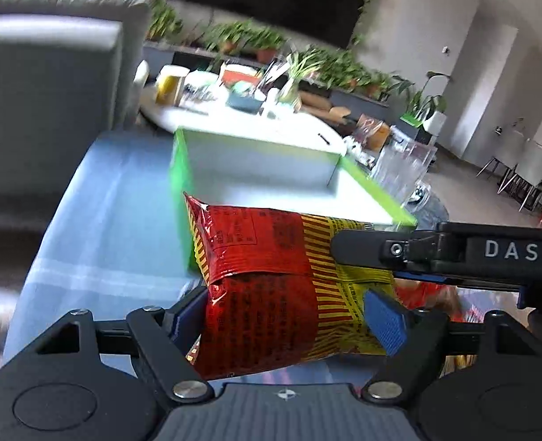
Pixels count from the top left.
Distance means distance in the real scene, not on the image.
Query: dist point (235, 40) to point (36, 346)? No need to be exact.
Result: about 2.5m
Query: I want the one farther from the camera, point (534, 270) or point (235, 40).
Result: point (235, 40)
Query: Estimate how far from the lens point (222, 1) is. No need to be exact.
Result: about 2.1m
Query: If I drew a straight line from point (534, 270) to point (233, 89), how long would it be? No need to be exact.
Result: about 1.3m
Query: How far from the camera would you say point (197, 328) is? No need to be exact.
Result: about 0.1m
